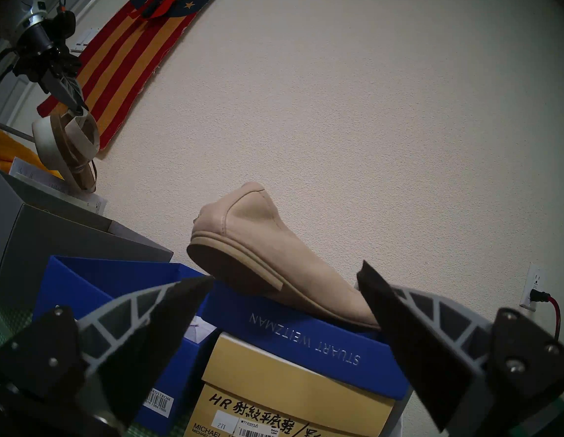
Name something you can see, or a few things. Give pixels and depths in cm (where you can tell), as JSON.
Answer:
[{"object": "flats", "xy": [262, 243]}, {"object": "tan box", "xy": [297, 404], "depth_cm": 14.8}, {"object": "blue lid", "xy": [313, 338], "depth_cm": 15.7}]

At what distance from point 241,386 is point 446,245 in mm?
526

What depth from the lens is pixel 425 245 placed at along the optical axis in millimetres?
500

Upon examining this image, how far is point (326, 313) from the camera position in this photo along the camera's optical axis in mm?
161

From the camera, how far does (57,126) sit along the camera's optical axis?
0.894 feet

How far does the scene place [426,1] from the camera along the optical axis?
607 millimetres

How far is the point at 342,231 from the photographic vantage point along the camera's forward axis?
1.687ft

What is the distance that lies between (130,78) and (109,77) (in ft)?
0.271

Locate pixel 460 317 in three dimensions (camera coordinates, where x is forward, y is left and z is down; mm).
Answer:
(64, -53, 30)

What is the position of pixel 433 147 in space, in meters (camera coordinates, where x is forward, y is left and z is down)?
(0.532, -0.361, -0.170)

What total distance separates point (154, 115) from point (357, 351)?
2.219ft

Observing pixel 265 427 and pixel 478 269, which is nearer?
pixel 265 427

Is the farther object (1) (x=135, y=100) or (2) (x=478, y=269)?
(1) (x=135, y=100)

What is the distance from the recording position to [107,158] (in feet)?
1.871

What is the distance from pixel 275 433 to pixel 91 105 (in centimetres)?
85.1

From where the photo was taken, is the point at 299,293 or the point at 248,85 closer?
the point at 299,293

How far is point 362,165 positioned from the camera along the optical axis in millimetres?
534

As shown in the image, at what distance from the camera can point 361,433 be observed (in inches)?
5.57
